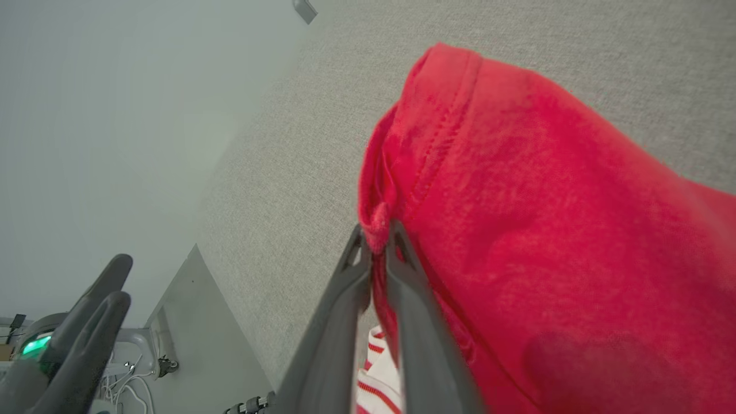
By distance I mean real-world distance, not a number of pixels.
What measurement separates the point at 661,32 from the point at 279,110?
381mm

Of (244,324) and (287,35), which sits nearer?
(244,324)

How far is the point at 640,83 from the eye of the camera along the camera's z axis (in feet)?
0.554

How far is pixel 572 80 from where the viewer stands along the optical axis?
7.54 inches

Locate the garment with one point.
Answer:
(547, 230)

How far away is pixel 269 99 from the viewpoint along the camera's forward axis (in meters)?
0.425

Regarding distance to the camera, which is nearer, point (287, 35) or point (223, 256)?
point (223, 256)

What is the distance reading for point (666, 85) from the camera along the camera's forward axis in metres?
0.161

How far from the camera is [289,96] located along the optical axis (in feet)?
1.277

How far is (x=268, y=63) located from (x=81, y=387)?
3.119ft

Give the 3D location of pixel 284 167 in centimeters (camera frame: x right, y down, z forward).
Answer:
(-9.1, -4.3, 31.9)

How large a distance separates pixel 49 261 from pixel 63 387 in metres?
0.765

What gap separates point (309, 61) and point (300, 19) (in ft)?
2.190

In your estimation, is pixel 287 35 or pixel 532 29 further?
pixel 287 35

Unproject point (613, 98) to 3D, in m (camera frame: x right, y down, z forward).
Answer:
(0.157, -0.068, 0.173)

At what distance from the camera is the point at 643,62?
17.4 cm

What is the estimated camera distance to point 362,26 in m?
0.375

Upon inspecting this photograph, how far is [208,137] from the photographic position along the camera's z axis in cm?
73.9
